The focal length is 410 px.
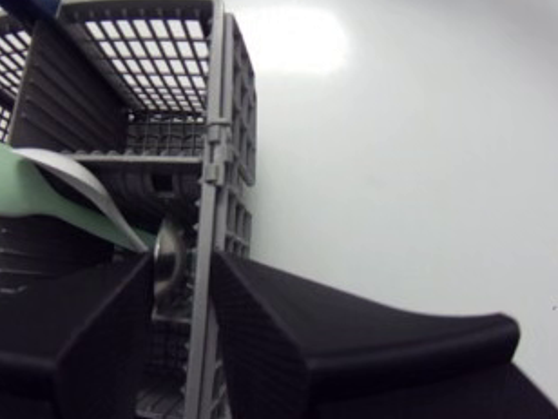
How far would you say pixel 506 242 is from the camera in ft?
0.760

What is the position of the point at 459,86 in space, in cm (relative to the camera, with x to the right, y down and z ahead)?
(12.3, -7.5, 24.7)

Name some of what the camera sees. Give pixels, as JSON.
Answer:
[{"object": "silver utensil", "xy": [169, 249]}]

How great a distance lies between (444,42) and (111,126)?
0.733 ft

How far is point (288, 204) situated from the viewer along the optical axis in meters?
0.236

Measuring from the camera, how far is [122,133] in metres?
0.215

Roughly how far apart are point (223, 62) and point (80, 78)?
7.9 centimetres

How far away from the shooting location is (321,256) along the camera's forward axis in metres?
0.231

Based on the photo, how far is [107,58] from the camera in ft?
0.550

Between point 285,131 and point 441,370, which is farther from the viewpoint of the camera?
point 285,131

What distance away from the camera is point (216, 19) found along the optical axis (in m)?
0.125

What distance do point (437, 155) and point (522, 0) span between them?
0.540 ft

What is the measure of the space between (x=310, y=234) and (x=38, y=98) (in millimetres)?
158

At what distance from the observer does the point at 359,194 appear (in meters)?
0.236

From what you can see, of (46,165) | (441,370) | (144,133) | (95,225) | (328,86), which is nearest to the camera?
(441,370)

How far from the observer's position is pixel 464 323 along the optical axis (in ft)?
0.170

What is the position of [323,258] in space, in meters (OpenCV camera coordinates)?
(0.026, 0.028, 0.231)

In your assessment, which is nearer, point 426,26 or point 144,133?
point 144,133
